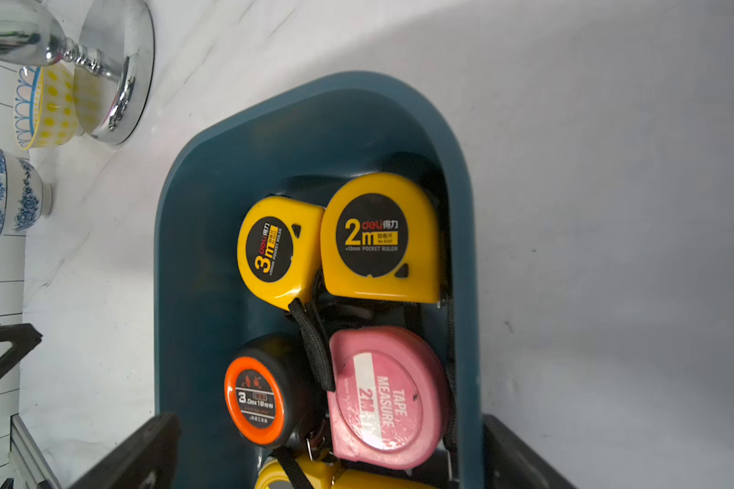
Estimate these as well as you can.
**Question:** Measured only along the gripper's pointing direction, how far away from the fingertips is the storage box at (193, 268)? (Unit: millimetres) Reply in plain English.
**Answer:** 97 millimeters ahead.

**Question:** Forward gap along the approach axis between gripper tips and the pink tape measure at (389, 399)? (Unit: millimetres) Reply in plain English.
**Answer:** Approx. 28 millimeters.

**Question:** Move the jaws to point at the storage box at (193, 268): how far each way? (Unit: millimetres) Reply in plain English.
**Answer:** Jog 79 millimeters to the left and 1 millimeter up.

**Question:** Gripper pointing at the pink tape measure at (389, 399) with under 49 millimeters of offset from its axis?
**Answer:** yes

